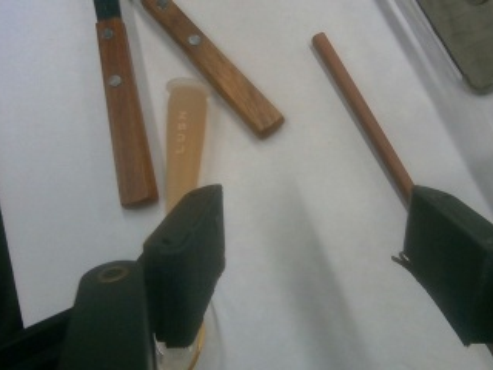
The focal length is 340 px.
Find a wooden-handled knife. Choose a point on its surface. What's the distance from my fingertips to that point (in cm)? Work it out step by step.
Where the fingertips would meet: at (311, 204), depth ≈ 11.2 cm
Wooden-handled knife: at (134, 167), depth ≈ 15.0 cm
Forward = object depth - fingertip depth = 15.0 - 11.2 = 3.8 cm
Right of the fingertips ≈ -7.6 cm
Down from the fingertips ≈ -1.4 cm
Distance = √(forward² + right² + down²) = √(3.8² + (-7.6)² + (-1.4)²) = 8.6 cm
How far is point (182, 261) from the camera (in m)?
0.067
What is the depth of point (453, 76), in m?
0.190
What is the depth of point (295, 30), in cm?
18.9
